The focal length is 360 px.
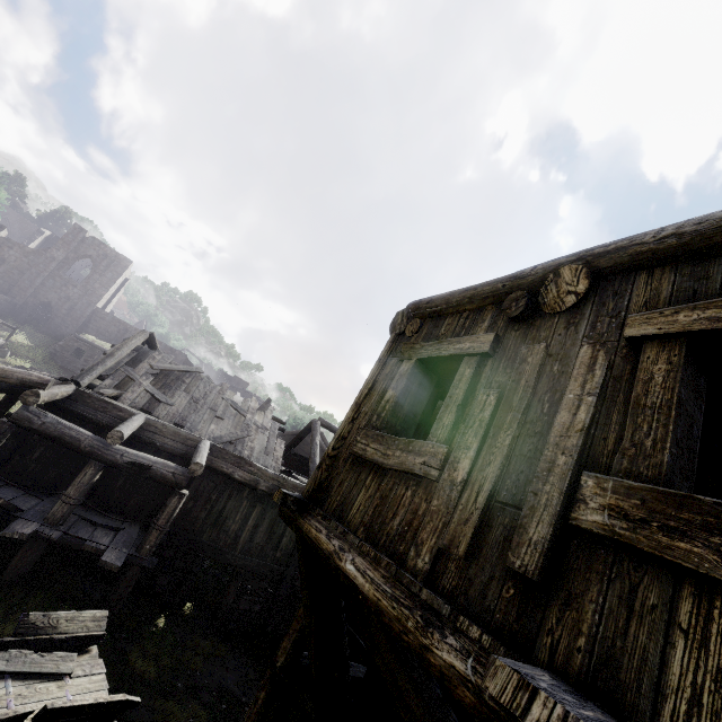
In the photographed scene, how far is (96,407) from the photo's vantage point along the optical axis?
11.6 meters

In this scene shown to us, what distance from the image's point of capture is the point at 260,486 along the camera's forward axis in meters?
13.2

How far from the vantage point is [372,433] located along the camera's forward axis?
3.74 meters

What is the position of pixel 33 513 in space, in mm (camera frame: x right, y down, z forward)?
(-8284, 3864, 9125)

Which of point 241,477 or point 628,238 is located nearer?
point 628,238

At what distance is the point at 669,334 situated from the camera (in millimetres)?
2084

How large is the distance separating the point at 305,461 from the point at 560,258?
20101 mm

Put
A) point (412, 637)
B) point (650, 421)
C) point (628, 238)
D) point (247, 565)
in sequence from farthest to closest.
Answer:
point (247, 565) > point (628, 238) > point (412, 637) > point (650, 421)

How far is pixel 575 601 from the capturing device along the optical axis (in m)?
1.75

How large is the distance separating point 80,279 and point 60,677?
60813mm

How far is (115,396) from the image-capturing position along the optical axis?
12.7m

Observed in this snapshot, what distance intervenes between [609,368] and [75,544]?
12041 millimetres

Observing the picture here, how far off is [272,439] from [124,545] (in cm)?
680

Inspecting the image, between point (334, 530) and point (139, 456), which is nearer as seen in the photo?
point (334, 530)

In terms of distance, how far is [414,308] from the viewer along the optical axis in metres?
4.71

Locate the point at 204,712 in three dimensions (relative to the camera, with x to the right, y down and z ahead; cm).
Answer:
(-367, 826, 848)

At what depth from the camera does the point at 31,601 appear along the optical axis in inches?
319

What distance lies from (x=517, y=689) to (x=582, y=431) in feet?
4.44

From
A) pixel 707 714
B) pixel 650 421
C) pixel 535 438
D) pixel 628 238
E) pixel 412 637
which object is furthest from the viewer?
pixel 628 238

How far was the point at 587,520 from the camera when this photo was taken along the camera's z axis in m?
1.84

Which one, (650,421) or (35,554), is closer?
(650,421)

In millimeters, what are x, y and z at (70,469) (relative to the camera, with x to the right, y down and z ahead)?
(-8946, 3353, 11117)

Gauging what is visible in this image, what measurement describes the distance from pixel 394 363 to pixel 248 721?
6450mm
